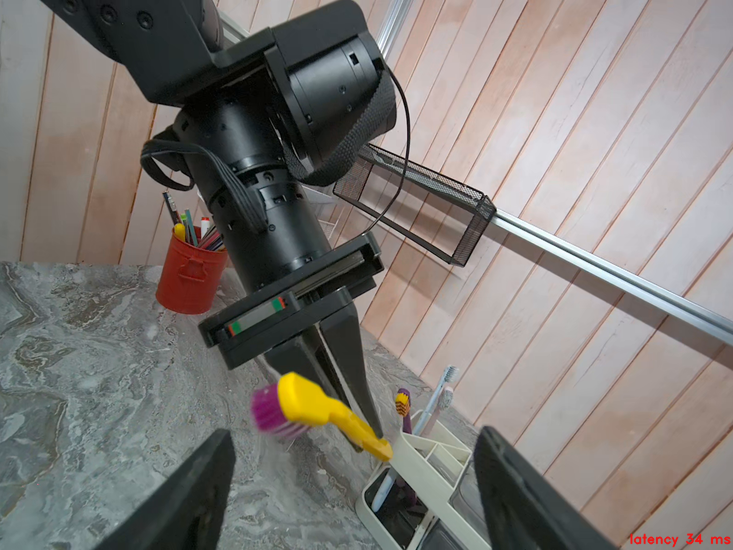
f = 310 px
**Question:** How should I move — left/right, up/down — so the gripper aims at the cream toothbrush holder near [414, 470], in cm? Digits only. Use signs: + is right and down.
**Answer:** (6.1, 23.9)

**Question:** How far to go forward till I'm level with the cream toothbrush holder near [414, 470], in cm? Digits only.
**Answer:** 14.5

